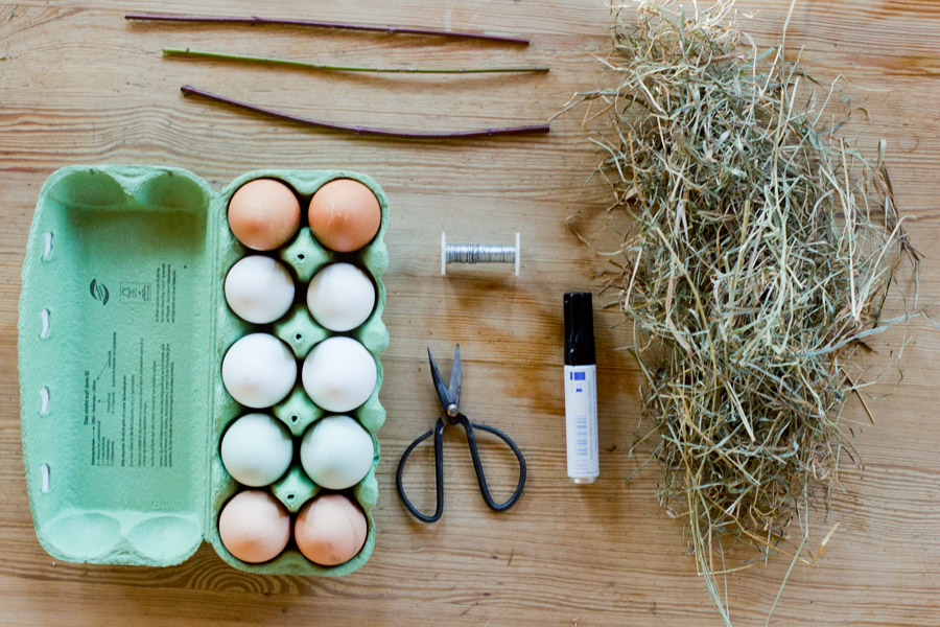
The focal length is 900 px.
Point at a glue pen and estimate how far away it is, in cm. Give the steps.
Location: (581, 390)
Opposite edges: (579, 292), (583, 482)
Apparent size = sqrt((583 - 579)^2 + (482 - 292)^2) = 190 px
Actual size ≈ 12.4 cm
Distance = focal length * actual size / apparent size = 900 * 12.4 / 190 = 58.7 cm
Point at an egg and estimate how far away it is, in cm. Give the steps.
Location: (254, 526)
Opposite edges: (229, 501), (279, 553)
Apparent size = sqrt((279 - 229)^2 + (553 - 501)^2) = 72 px
Actual size ≈ 4.3 cm
Distance = focal length * actual size / apparent size = 900 * 4.3 / 72 = 53.8 cm
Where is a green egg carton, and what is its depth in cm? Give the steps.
Location: (159, 363)
Opposite edges: (153, 563), (168, 168)
Apparent size = sqrt((168 - 153)^2 + (563 - 168)^2) = 395 px
Actual size ≈ 25.9 cm
Distance = focal length * actual size / apparent size = 900 * 25.9 / 395 = 59.0 cm
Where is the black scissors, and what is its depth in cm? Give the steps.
Location: (439, 445)
Opposite edges: (443, 512), (457, 345)
Apparent size = sqrt((457 - 443)^2 + (512 - 345)^2) = 168 px
Actual size ≈ 11.0 cm
Distance = focal length * actual size / apparent size = 900 * 11.0 / 168 = 58.9 cm
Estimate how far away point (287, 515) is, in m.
0.55
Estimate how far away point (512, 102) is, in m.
0.61
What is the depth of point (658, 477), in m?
0.61
